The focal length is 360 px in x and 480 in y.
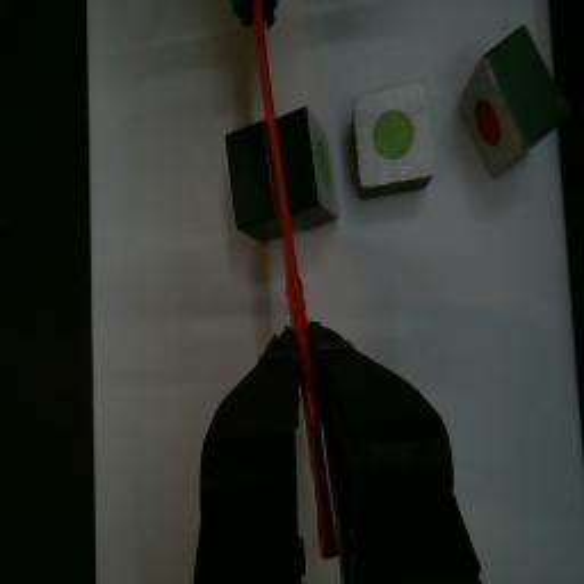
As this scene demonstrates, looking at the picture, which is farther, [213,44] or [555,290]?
[213,44]

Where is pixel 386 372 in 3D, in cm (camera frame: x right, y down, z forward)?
(2.4, 1.6, 9.3)

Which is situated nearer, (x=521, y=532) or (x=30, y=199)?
(x=521, y=532)

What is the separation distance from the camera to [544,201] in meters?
0.189

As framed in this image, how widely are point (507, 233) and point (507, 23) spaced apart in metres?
0.087

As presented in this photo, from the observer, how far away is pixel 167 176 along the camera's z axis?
21.7 cm

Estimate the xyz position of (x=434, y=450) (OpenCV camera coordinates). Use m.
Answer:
(0.029, 0.024, 0.072)

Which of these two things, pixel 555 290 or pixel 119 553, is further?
pixel 119 553

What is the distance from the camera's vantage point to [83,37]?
229mm

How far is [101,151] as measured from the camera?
0.734 ft

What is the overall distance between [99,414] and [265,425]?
0.602 ft

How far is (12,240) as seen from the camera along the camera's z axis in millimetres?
229

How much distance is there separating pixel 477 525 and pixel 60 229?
0.278m

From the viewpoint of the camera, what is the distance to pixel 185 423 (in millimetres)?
209

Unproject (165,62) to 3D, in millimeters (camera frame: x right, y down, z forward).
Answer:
(-80, -107, 220)

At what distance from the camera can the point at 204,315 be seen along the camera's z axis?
0.691 feet

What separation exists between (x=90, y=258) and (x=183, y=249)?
2.44 inches

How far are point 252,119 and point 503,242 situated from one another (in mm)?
150

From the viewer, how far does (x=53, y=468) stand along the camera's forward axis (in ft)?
0.719

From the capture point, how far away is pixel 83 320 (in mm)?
221
